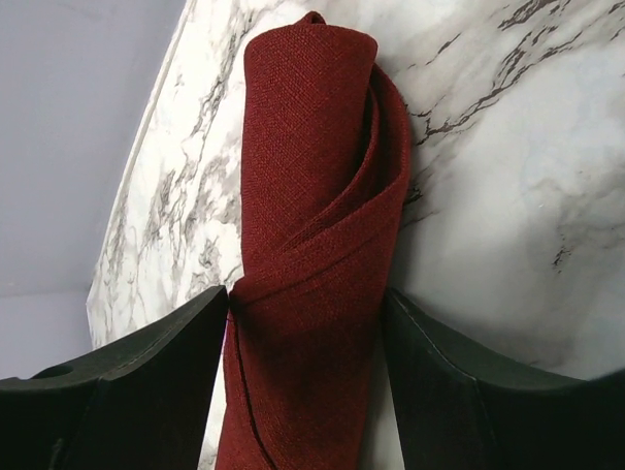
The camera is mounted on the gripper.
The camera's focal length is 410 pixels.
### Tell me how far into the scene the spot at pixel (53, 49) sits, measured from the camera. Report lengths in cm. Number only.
30.1

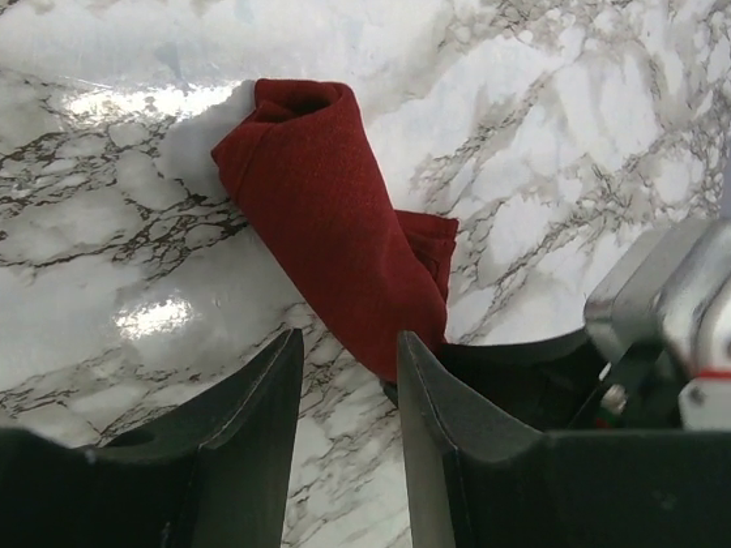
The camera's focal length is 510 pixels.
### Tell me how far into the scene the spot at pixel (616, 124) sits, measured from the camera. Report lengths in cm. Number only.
37.9

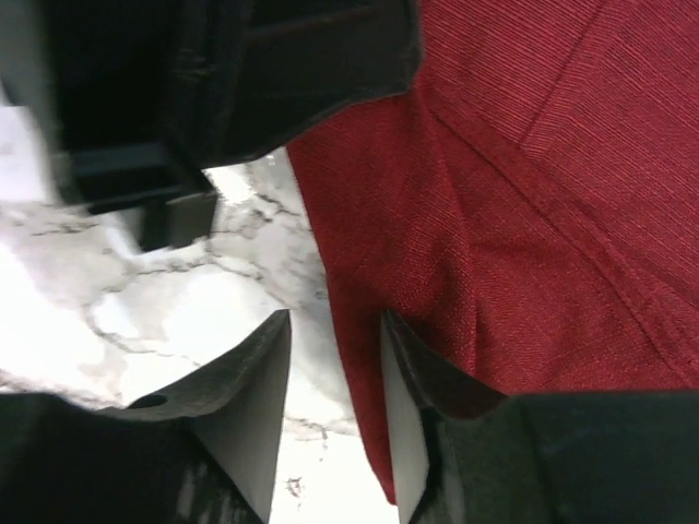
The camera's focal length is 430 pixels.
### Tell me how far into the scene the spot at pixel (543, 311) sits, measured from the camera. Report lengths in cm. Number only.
16.0

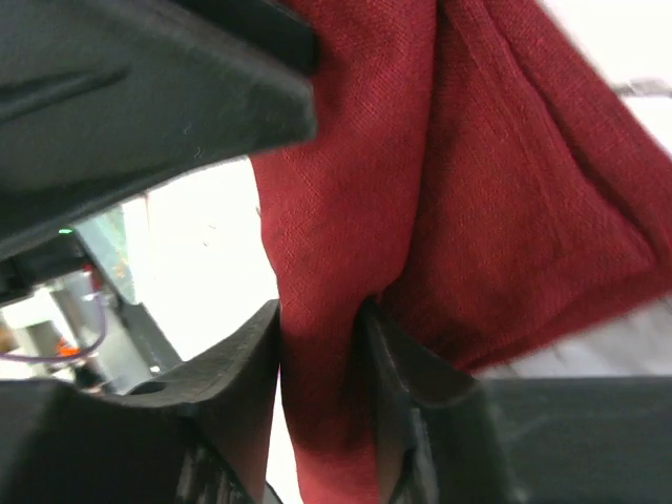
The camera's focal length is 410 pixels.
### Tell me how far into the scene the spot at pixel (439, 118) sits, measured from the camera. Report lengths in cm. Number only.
10.1

